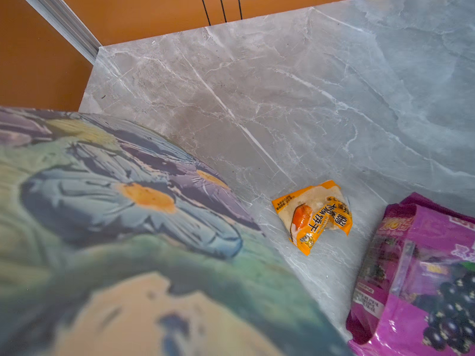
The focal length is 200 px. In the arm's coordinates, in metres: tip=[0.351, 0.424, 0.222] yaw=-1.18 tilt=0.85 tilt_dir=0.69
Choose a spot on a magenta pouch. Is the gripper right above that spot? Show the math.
Magenta pouch: pixel (426, 308)
Where the gripper would land: (259, 262)
Offset right in the picture ≈ 0.148 m
Offset up in the picture ≈ -0.027 m
Picture right, in the arm's axes = (cos(yaw), sin(yaw)) = (cos(-1.18), sin(-1.18)) = (0.381, -0.925)
Picture up, in the arm's axes = (-sin(yaw), cos(yaw)) = (0.925, 0.381)
Move = offset right × picture right + offset up × picture up = 0.148 × (0.381, -0.925) + (-0.027) × (0.925, 0.381) = (0.031, -0.147) m
New position = tip + move = (0.351, 0.424) + (0.031, -0.147) = (0.382, 0.277) m
Length of the move = √(0.031² + (-0.147)²) = 0.150 m
Lined up (within 0.02 m)? 0.150 ≥ 0.02, so no
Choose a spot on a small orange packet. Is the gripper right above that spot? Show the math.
Small orange packet: pixel (311, 210)
Where the gripper would land: (259, 262)
Offset right in the picture ≈ 0.071 m
Offset up in the picture ≈ 0.059 m
Picture right, in the arm's axes = (cos(yaw), sin(yaw)) = (cos(-1.18), sin(-1.18)) = (0.381, -0.925)
Picture up, in the arm's axes = (-sin(yaw), cos(yaw)) = (0.925, 0.381)
Move = offset right × picture right + offset up × picture up = 0.071 × (0.381, -0.925) + 0.059 × (0.925, 0.381) = (0.082, -0.043) m
New position = tip + move = (0.351, 0.424) + (0.082, -0.043) = (0.433, 0.381) m
Length of the move = √(0.082² + (-0.043)²) = 0.093 m
Lined up (within 0.02 m)? 0.093 ≥ 0.02, so no
